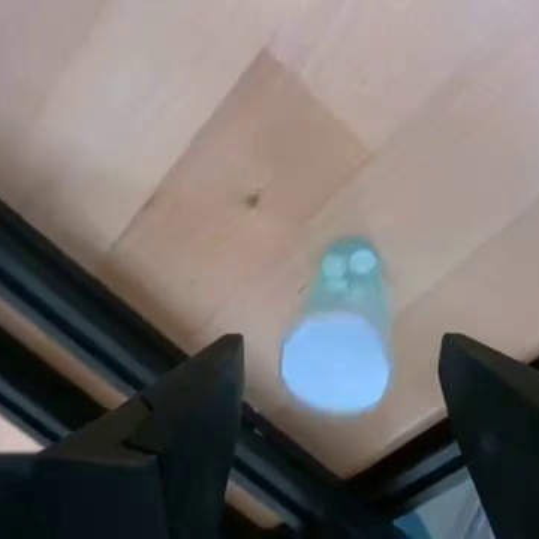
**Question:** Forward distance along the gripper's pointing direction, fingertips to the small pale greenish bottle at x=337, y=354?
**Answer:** around 0.011 meters

